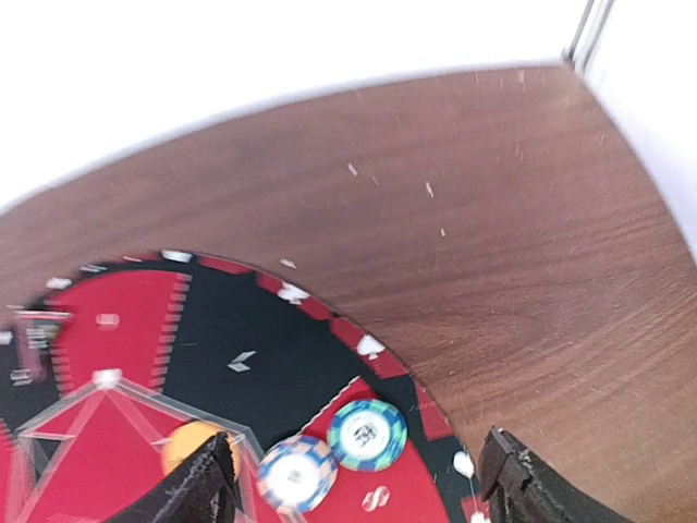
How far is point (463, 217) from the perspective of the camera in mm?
255

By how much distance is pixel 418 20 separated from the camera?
0.958 ft

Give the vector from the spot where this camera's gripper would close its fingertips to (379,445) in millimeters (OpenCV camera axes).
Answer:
(13, 50, 98)

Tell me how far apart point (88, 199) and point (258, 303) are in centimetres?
22.1

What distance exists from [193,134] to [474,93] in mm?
265

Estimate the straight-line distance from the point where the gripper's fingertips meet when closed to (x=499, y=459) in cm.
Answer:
3.8

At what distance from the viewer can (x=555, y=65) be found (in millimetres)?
325

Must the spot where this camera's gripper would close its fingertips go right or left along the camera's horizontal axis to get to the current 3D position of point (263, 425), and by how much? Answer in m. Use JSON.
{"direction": "left", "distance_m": 0.056}

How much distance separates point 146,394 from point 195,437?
49mm

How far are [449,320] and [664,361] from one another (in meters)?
0.174

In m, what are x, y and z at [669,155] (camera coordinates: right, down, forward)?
(0.328, -0.107, 0.276)

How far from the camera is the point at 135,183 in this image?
0.963ft

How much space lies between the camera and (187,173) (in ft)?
0.956

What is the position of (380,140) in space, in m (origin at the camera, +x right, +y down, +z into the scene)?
(0.022, -0.096, 0.289)

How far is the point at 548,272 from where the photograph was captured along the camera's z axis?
0.763ft

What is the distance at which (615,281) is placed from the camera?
22.5cm

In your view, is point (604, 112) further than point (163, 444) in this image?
Yes

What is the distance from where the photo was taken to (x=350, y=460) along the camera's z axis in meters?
0.187

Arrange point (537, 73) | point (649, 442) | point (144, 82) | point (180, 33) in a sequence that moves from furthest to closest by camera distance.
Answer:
1. point (537, 73)
2. point (144, 82)
3. point (180, 33)
4. point (649, 442)

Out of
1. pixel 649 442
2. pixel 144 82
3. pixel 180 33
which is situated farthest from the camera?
pixel 144 82

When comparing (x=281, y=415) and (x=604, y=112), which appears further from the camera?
(x=604, y=112)

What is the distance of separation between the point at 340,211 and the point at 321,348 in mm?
98

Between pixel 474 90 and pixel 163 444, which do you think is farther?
pixel 474 90

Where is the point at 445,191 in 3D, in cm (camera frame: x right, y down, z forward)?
(6.8, -5.0, 26.5)

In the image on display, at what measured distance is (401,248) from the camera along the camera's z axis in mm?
248

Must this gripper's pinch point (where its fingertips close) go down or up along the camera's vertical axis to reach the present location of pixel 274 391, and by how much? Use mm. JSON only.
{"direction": "down", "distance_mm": 27}

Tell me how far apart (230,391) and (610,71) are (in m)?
0.493
